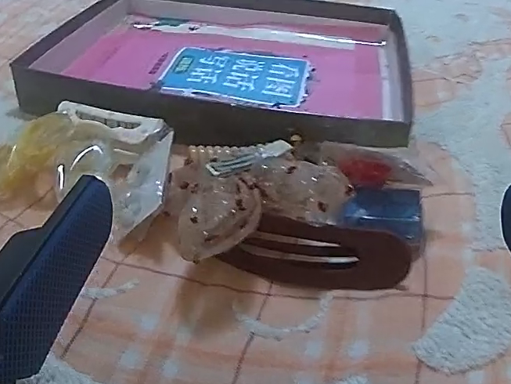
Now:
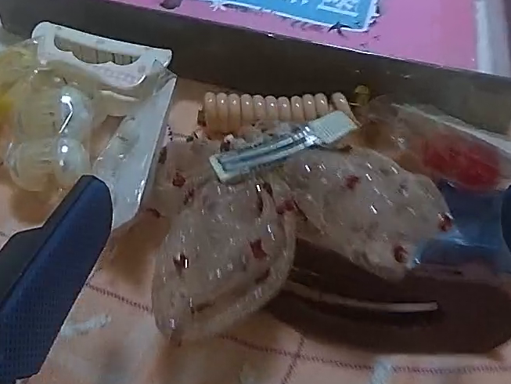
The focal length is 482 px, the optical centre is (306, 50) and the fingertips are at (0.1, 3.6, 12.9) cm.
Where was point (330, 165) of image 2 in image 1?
[278, 164]
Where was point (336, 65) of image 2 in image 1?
[278, 126]
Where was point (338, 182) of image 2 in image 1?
[283, 171]
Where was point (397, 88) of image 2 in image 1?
[320, 135]
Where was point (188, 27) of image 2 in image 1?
[172, 102]
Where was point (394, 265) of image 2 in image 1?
[323, 220]
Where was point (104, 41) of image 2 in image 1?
[113, 113]
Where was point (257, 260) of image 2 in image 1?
[241, 212]
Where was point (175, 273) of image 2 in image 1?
[192, 224]
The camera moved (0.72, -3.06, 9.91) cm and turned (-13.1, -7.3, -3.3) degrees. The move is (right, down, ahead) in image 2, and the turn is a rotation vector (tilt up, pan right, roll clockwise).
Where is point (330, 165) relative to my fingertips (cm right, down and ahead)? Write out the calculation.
In image 1: (278, 164)
Lens distortion: small
With the camera's turn undone = (278, 164) rotated by (13.1, 7.3, 3.3) degrees = (336, 52)
Shift in y = 52 − 165 = -113 px
Pixels from centre = 52 − 50 = 2 px
Depth = (focal length × move down − pixels from centre × move ahead) / shift = (482 × (-3.06) − 2 × 9.91) / (-113) = (-1474.92 − 19.82) / (-113) = -1494.74 / (-113) = 13.2 cm
Right of the camera = (x − centre x) × depth / focal length = (330 − 306) × 13.2 / 482 = 0.7 cm
Down from the camera = (y − centre y) × depth / focal length = (165 − 50) × 13.2 / 482 = 3.1 cm
Offset = (right, down, depth) − fingertips = (0.7, 3.1, 13.2) − (0.1, 3.6, 12.9) = (0.6, -0.5, 0.3) cm
Between the fingers? yes
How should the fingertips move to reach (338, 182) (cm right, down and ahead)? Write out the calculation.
In image 1: (283, 171)
Lens distortion: small
With the camera's turn undone = (283, 171) rotated by (13.1, 7.3, 3.3) degrees = (341, 59)
Shift in y = 59 − 182 = -123 px
Pixels from centre = 59 − 50 = 9 px
Depth = (focal length × move down − pixels from centre × move ahead) / shift = (482 × (-3.06) − 9 × 9.91) / (-123) = (-1474.92 − 89.19) / (-123) = -1564.11 / (-123) = 12.7 cm
Right of the camera = (x − centre x) × depth / focal length = (338 − 306) × 12.7 / 482 = 0.8 cm
Down from the camera = (y − centre y) × depth / focal length = (182 − 50) × 12.7 / 482 = 3.5 cm
Offset = (right, down, depth) − fingertips = (0.8, 3.5, 12.7) − (0.1, 3.6, 12.9) = (0.7, -0.1, -0.2) cm
Between the fingers? yes
